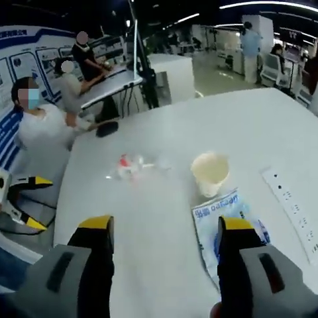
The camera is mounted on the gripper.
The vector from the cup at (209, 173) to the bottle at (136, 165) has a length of 0.160 meters.
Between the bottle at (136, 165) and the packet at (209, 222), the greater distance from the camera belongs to the bottle.
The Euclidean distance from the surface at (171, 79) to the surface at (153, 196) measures 1.846 meters.
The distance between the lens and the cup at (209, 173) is 0.242 meters.
